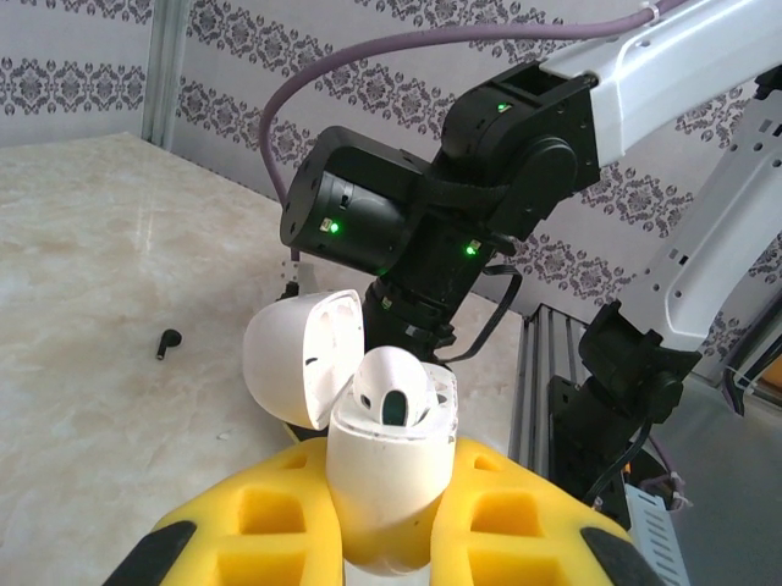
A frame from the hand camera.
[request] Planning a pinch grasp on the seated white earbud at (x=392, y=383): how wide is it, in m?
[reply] About 0.013 m
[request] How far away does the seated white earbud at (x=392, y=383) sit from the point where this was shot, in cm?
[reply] About 7.2 cm
